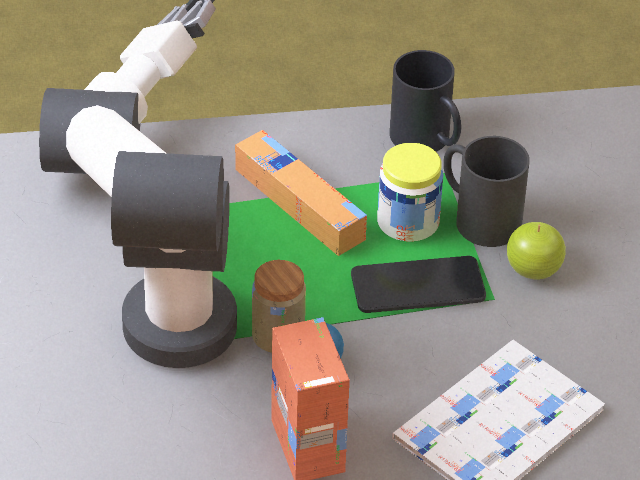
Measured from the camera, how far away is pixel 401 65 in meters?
2.929

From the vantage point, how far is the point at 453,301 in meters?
2.758

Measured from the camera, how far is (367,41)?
4272 millimetres

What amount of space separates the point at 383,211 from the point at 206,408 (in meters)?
0.357

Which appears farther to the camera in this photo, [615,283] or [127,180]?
[615,283]

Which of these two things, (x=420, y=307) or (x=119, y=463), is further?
(x=420, y=307)

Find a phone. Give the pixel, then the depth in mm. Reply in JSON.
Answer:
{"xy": [418, 284], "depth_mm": 2775}

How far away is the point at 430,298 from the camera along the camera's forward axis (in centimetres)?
275.9

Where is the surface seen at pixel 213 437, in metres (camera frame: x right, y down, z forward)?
(-0.121, 0.224, 2.609)

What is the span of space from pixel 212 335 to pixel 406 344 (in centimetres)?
23.2

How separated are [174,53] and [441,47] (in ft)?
4.706

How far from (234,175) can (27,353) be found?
388mm

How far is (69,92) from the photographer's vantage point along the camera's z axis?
2.812 metres

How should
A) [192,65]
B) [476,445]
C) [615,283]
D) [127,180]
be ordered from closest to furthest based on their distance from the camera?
[127,180]
[476,445]
[615,283]
[192,65]

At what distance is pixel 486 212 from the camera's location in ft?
9.170

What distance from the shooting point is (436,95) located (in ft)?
9.472

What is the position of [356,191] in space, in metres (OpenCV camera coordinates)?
(0.046, -0.061, 2.900)

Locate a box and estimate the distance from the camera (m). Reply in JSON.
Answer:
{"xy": [309, 399], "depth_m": 2.470}

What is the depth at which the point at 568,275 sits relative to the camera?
2805mm
